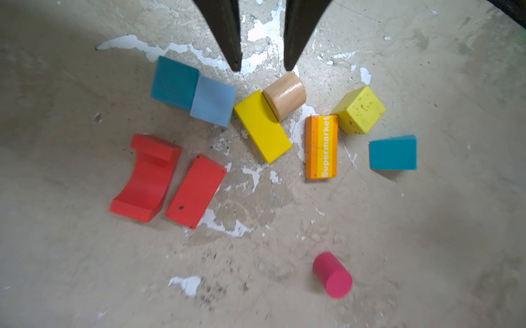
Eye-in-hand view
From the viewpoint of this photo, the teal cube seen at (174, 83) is 13.8 cm away.
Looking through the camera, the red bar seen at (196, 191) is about 16.6 cm away.
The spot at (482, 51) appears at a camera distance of 21.4 cm.
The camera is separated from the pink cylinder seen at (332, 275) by 18.3 cm.
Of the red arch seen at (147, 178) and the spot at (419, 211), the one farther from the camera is the spot at (419, 211).
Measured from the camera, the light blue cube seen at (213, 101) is 14.4 cm away.
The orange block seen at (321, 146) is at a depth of 18.1 cm.
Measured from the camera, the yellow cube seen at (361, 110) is 16.8 cm away.
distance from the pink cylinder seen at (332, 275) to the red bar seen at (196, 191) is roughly 15.3 cm
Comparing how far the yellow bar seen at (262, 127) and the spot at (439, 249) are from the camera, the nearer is the yellow bar seen at (262, 127).
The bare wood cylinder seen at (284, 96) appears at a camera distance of 15.7 cm.
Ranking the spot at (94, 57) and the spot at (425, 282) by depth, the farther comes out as the spot at (425, 282).
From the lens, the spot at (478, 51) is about 21.3 cm away.
